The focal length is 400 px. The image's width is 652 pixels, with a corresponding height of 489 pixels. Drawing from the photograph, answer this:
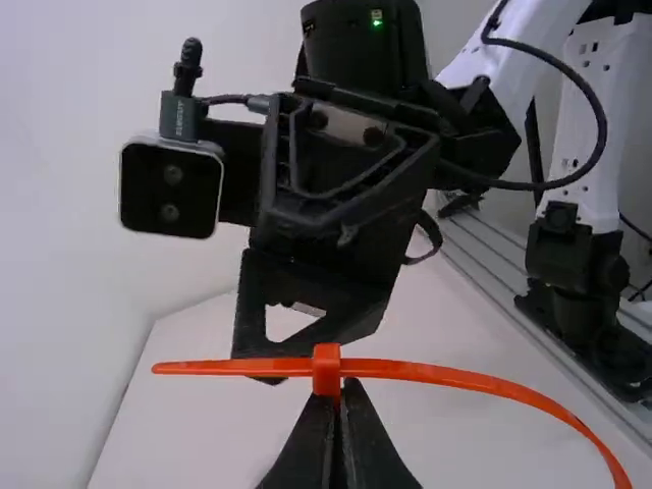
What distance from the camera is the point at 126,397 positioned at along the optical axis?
725 millimetres

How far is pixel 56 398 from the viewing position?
1.973 ft

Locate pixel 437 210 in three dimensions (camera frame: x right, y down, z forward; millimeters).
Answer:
(225, -84, 872)

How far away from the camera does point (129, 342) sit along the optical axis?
85.0 centimetres

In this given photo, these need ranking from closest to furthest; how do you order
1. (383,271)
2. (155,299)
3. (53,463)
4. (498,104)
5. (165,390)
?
(383,271) < (498,104) < (53,463) < (165,390) < (155,299)

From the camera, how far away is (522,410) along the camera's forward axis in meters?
0.453

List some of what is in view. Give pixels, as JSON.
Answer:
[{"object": "orange-red cable tie", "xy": [326, 367]}]

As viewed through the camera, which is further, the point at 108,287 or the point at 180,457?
the point at 108,287

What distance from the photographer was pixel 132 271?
920 millimetres

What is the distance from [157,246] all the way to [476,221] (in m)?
0.701

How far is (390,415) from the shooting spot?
0.507 m

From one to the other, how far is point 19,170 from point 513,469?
2.987 ft

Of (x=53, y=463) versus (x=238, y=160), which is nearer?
(x=238, y=160)

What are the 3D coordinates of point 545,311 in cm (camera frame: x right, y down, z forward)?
(27.6, 8.2, 51.7)

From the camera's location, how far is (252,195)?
0.191 m

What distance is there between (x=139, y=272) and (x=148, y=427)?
1.318ft

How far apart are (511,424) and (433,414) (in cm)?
8.9

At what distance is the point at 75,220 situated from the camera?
33.22 inches
